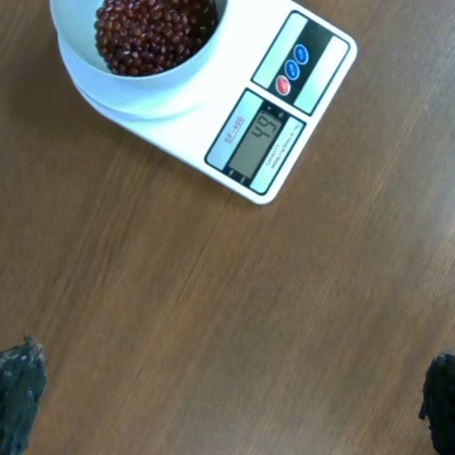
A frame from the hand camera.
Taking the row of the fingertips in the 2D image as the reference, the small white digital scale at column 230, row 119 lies above it.
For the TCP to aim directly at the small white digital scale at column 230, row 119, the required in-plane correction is 0.8 centimetres to the left and 0.7 centimetres up.
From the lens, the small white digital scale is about 32.1 centimetres away.
